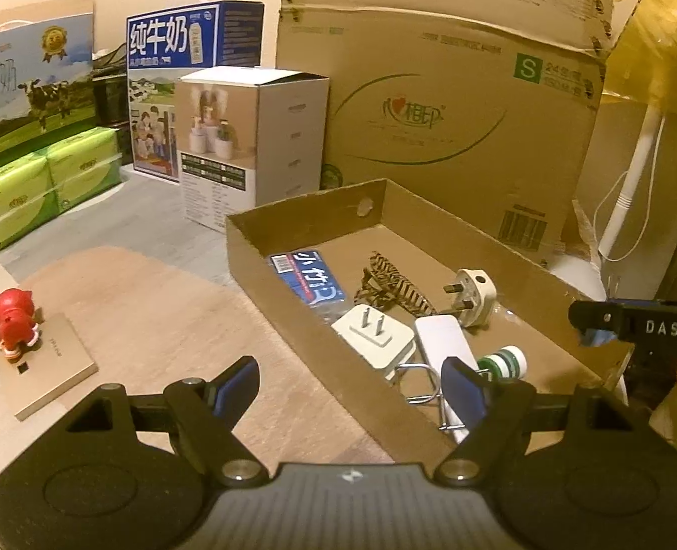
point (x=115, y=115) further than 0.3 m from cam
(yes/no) Yes
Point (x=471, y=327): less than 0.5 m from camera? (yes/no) Yes
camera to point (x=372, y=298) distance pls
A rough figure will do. Approx. 0.35 m
